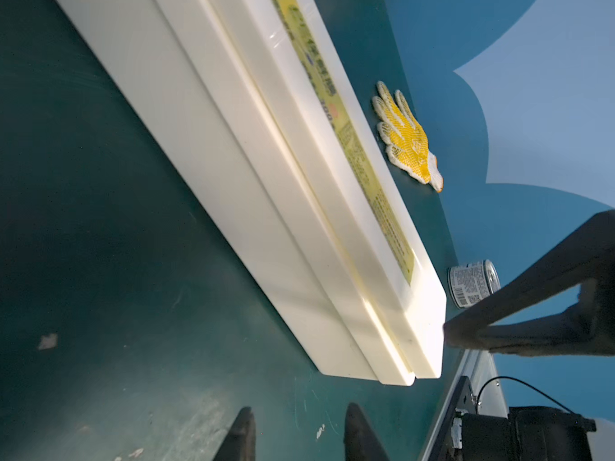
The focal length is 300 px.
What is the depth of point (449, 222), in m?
0.618
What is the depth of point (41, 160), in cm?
13.7
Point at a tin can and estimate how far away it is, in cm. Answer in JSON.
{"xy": [473, 280], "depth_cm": 49.2}
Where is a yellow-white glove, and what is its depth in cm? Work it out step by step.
Position in the image: (401, 131)
Opposite edges: (379, 82), (423, 183)
Span in pixels = √((423 − 379)² + (183 − 82)²) = 110 px
Real span ≈ 16.2 cm
Depth = focal length × real span / span in pixels = 300 × 16.2 / 110 = 44.2 cm
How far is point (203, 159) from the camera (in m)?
0.166
